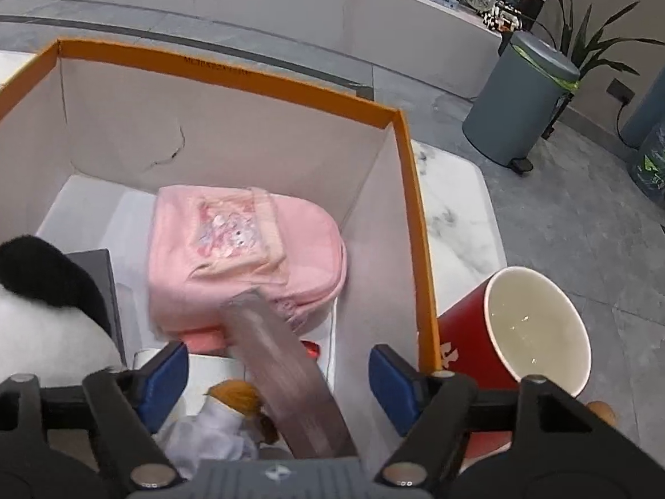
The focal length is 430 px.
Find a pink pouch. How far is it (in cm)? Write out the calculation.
Pixel: (219, 242)
Endpoints: (148, 266), (345, 276)
Apparent size = √((345 - 148)² + (276 - 266)²) = 197 px
Real size ≈ 11.4 cm
Distance = focal length × real size / apparent size = 430 × 11.4 / 197 = 24.9 cm
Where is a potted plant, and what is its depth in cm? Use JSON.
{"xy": [588, 53], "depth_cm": 120.4}
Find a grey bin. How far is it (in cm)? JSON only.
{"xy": [514, 107], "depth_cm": 109.9}
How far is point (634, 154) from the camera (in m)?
1.615
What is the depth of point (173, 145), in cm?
26.5
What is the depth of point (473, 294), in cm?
21.1
